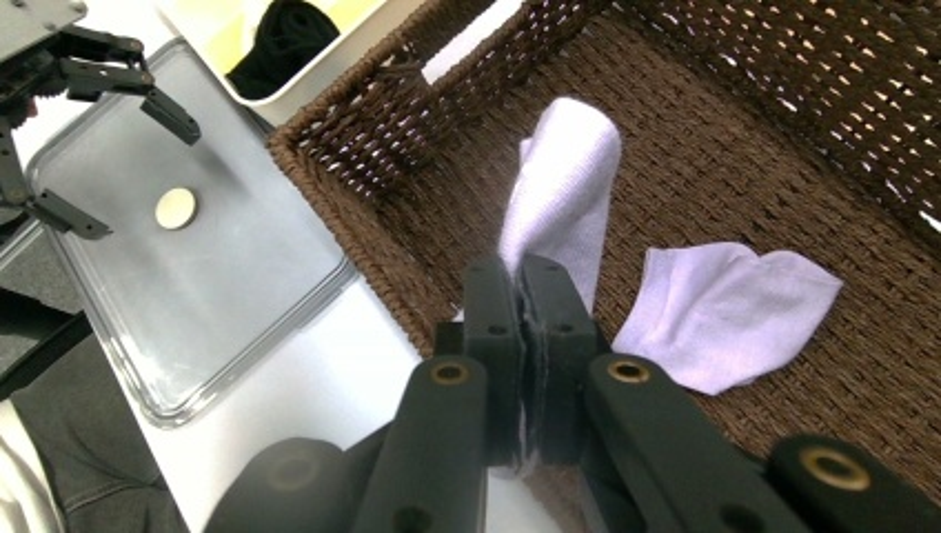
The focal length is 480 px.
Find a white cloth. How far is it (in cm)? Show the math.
Location: (731, 309)
Endpoints: (698, 389), (751, 252)
Apparent size = √((751 - 698)² + (389 - 252)²) = 147 px
Physical size ≈ 8.1 cm
Distance = focal length · physical size / apparent size = 480 · 8.1 / 147 = 26.4 cm
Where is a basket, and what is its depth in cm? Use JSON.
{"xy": [769, 103], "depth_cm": 31.5}
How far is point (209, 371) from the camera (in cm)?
34.9
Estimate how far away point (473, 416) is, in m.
0.062
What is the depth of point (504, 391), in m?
0.079
